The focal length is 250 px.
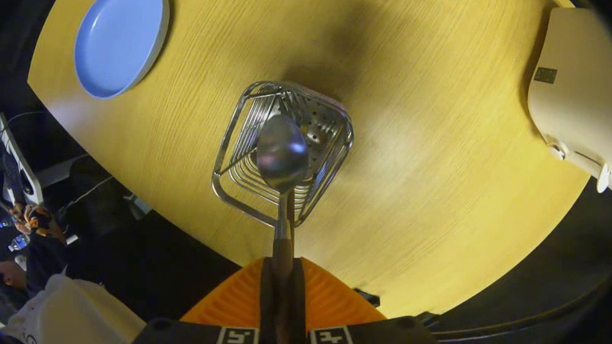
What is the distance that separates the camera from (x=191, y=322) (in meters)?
0.071

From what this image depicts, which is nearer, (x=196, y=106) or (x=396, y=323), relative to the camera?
(x=396, y=323)

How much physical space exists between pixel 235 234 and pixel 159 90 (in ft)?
0.767

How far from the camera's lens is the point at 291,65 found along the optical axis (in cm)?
21.8

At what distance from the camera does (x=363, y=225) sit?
272mm

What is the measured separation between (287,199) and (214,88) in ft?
0.551

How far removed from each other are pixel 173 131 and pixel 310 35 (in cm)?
19.8

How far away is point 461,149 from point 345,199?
0.456 feet

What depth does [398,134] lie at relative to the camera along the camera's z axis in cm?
22.8

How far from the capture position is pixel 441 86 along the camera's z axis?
202 millimetres

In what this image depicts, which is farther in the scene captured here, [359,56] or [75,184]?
[75,184]

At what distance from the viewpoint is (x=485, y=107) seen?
200 millimetres

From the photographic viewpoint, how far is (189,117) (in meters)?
0.256

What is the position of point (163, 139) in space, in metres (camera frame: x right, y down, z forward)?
(-0.178, -0.046, 0.273)

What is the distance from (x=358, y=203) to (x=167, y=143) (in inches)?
9.46

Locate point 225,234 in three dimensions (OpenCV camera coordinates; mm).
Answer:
(-107, 98, 316)

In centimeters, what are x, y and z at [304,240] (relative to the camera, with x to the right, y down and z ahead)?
(0.0, 9.5, 29.2)

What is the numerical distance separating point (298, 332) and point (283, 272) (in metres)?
0.052

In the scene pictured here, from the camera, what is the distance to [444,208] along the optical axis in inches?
9.78

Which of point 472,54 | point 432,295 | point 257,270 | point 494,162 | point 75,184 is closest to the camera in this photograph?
point 257,270

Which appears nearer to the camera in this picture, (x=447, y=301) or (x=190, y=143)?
(x=190, y=143)

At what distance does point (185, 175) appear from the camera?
0.288 m

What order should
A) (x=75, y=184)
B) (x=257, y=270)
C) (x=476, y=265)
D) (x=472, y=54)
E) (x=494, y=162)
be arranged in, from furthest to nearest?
1. (x=75, y=184)
2. (x=476, y=265)
3. (x=494, y=162)
4. (x=472, y=54)
5. (x=257, y=270)
